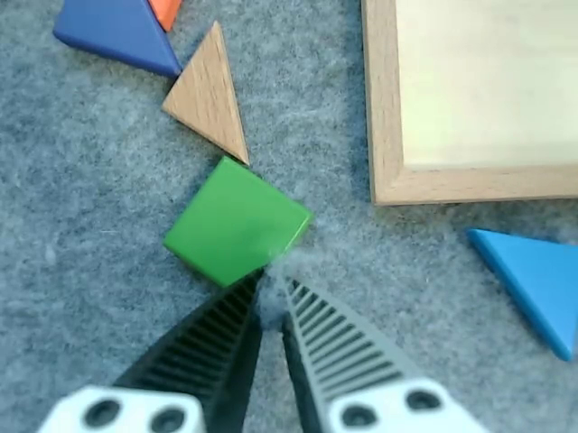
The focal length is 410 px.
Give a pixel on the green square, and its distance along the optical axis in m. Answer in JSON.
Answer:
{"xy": [237, 222], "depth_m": 0.129}

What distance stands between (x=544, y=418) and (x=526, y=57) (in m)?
0.116

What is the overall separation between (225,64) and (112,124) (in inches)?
1.82

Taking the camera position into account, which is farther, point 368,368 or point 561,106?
point 561,106

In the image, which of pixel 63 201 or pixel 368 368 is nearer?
pixel 368 368

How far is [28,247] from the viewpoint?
0.143 m

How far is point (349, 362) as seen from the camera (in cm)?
8.4

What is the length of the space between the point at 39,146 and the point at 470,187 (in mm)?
147

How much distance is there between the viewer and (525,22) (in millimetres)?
136

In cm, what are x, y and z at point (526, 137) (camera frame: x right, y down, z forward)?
(7.7, -2.6, 13.3)

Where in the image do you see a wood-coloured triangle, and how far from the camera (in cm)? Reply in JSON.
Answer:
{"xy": [209, 99], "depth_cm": 13.4}

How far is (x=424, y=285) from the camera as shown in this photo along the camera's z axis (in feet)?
0.437

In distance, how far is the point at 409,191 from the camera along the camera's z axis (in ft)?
0.418

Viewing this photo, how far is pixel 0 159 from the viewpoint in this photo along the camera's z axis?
0.479 feet

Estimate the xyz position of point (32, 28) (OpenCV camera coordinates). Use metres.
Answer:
(-0.095, -0.069, 0.150)

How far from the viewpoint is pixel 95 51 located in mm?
140

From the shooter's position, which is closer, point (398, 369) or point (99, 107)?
point (398, 369)

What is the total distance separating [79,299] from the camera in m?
0.140

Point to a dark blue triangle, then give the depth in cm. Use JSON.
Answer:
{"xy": [118, 31], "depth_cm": 13.7}

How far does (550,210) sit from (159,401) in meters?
0.129
